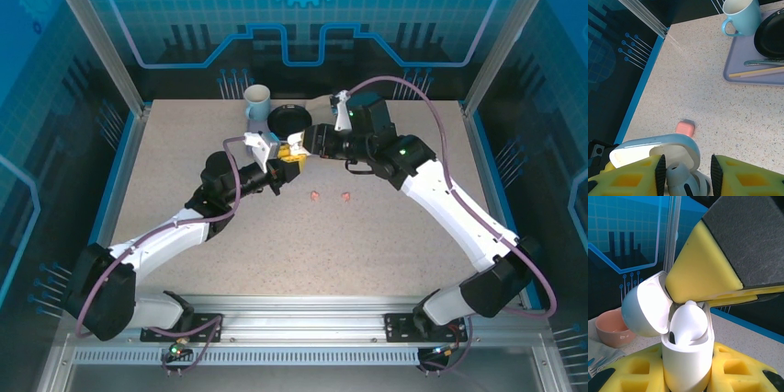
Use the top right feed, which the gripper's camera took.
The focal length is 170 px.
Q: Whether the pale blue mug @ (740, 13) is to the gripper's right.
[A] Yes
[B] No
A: A
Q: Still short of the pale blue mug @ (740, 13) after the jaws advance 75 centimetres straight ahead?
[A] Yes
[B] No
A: B
